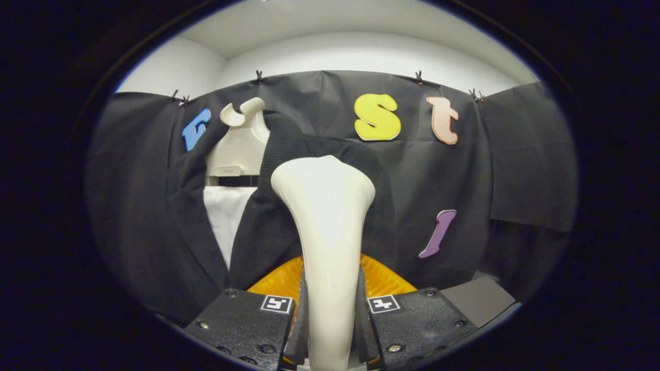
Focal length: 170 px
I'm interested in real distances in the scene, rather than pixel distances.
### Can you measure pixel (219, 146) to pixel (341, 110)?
51.5 centimetres

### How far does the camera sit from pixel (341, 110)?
57.9 centimetres

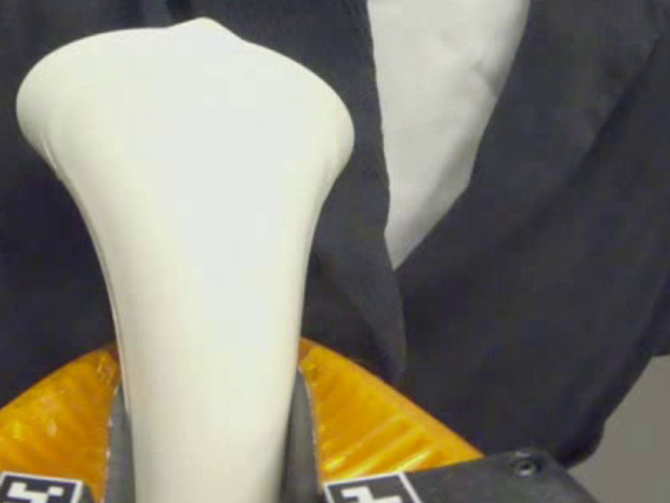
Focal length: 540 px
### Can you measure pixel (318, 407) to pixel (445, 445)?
3.0 centimetres

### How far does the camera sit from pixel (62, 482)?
7.2 centimetres

